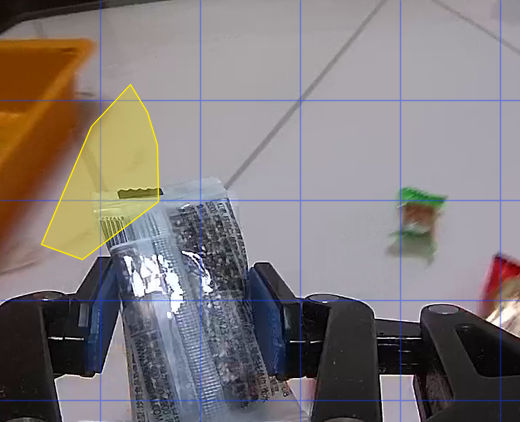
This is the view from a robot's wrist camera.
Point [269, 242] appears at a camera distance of 351 millimeters.
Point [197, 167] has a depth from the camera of 403 millimeters.
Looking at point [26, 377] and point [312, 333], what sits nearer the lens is point [26, 377].
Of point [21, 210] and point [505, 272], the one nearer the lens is point [505, 272].
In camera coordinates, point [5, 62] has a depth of 441 millimeters.
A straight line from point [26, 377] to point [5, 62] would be 449 millimeters long.
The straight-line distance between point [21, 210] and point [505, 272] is 337 millimeters.
